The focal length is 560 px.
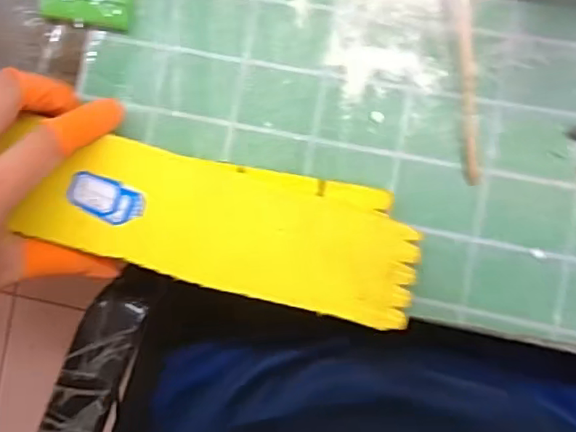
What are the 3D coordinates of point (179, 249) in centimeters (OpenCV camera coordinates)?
(-6.0, 1.7, 30.3)

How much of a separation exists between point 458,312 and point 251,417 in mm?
154

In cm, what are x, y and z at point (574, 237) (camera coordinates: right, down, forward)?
(15.0, 0.8, 34.2)

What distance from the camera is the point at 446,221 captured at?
0.337 m

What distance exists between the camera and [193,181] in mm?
306

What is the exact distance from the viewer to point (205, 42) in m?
0.322

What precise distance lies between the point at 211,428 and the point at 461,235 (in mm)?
207

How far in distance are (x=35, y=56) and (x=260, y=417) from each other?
27.6 cm

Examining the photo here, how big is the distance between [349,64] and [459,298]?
14.2 centimetres

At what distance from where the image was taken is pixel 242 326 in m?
0.473

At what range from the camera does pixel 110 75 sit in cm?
31.8

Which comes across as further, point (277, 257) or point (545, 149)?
point (545, 149)

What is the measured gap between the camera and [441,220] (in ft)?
1.105

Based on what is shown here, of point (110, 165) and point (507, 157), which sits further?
point (507, 157)

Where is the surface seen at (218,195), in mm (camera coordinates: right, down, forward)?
(-40, -12, 308)

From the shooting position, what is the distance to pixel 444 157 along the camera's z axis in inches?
13.14

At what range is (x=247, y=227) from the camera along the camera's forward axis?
307mm

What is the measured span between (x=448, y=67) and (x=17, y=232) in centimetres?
25.7

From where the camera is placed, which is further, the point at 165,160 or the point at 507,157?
the point at 507,157

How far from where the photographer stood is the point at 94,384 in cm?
37.7

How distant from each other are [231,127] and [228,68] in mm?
35
